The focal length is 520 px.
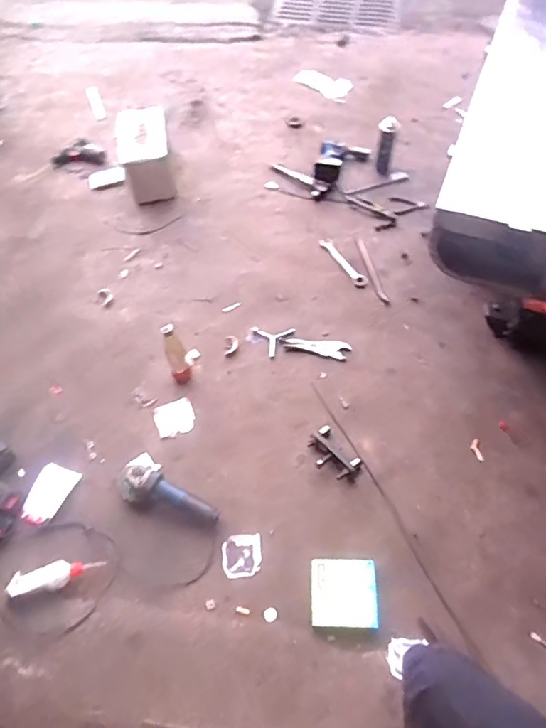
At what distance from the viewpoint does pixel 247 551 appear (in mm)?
1357

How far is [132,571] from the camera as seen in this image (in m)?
1.347

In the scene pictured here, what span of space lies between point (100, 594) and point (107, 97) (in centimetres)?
227.2

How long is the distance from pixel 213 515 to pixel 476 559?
689 millimetres

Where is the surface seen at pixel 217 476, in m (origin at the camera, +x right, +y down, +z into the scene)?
(-0.158, 0.319, 1.485)

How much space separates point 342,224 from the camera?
2.007 meters

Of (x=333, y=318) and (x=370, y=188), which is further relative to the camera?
(x=370, y=188)

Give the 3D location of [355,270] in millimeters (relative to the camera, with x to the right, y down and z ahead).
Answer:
(297, -338, 1896)

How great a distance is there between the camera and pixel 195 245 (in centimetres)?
199.9

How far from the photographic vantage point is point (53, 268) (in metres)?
1.923

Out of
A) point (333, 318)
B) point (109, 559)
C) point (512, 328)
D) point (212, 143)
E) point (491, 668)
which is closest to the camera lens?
point (491, 668)

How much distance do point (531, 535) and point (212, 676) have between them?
2.904 ft

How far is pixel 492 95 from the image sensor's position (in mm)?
1833

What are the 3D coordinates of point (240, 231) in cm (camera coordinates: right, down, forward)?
(-12.8, -52.3, 206.5)

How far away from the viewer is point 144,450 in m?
1.527

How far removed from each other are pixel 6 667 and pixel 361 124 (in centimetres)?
222.6

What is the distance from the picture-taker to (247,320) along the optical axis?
1733mm

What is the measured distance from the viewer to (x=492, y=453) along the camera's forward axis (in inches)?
58.28

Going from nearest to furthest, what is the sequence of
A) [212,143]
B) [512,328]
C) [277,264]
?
[512,328], [277,264], [212,143]

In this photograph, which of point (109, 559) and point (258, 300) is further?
point (258, 300)

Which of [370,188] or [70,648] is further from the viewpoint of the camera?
[370,188]

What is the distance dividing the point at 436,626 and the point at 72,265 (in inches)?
64.48

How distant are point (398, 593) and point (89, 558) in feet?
2.623
